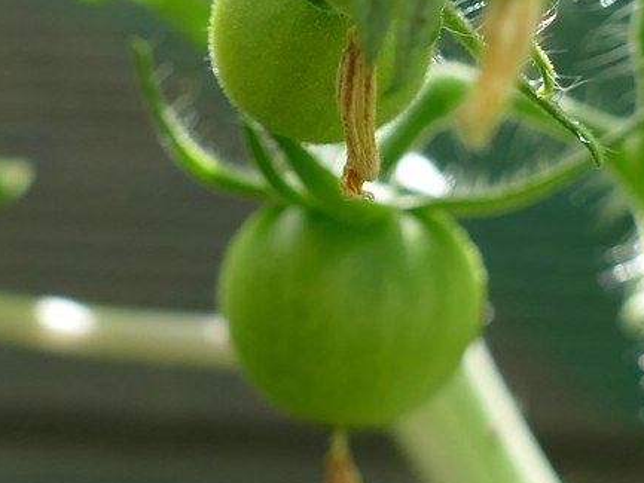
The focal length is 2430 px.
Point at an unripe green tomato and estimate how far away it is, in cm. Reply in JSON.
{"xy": [350, 311], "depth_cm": 13.6}
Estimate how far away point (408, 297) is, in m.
0.137
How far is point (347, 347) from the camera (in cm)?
13.6
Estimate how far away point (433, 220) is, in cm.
14.1
